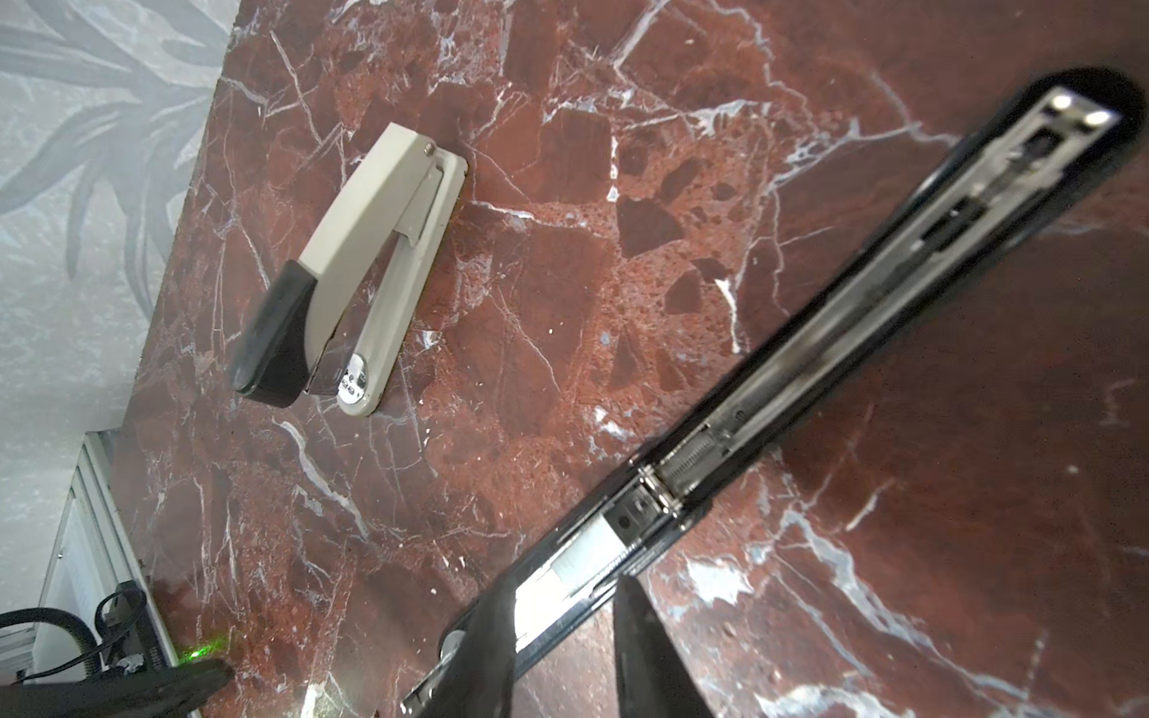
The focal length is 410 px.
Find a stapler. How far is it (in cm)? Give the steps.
Pixel: (401, 190)
Endpoints: (301, 392), (404, 127)
Size in the image = √((404 - 301)² + (392 - 127)²) = 284 px
True size ≈ 13.3 cm
Depth = focal length · true size / size in the image = 410 · 13.3 / 284 = 19.2 cm
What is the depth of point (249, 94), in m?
0.351
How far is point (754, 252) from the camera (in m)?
0.148
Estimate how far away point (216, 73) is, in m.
0.441
